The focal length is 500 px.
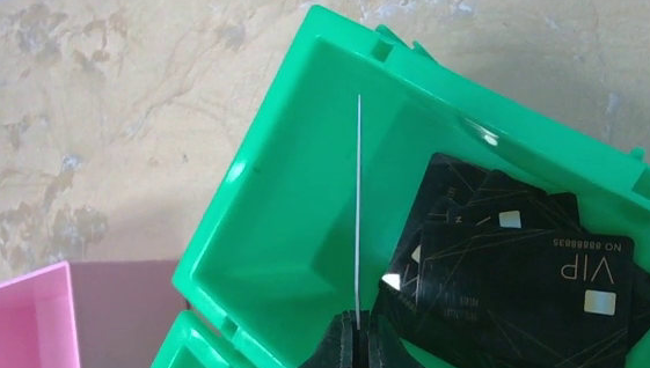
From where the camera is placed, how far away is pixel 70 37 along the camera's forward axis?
395 millimetres

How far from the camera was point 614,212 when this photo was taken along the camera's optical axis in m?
0.186

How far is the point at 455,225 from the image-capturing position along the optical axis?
8.53 inches

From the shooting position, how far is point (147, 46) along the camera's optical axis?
34.9 centimetres

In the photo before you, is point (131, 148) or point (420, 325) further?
point (131, 148)

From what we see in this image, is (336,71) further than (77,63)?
No

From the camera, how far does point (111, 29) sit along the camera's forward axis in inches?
14.56

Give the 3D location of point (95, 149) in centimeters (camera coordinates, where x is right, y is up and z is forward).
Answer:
(-15.8, 2.3, 36.4)

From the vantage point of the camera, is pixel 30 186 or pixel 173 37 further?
pixel 30 186

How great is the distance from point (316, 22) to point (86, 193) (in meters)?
0.255

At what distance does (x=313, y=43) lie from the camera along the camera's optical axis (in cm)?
17.8

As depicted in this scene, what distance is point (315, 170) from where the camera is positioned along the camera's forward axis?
0.216 meters

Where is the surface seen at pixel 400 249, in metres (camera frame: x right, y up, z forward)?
(0.035, -0.030, 0.230)

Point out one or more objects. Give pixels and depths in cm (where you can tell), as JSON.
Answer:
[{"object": "thin card", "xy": [358, 210]}, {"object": "green bin", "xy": [286, 221], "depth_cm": 22.1}]

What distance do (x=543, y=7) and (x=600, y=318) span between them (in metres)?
0.135

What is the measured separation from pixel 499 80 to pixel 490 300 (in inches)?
3.86

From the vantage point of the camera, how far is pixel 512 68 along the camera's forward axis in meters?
0.221

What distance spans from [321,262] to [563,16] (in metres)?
0.159
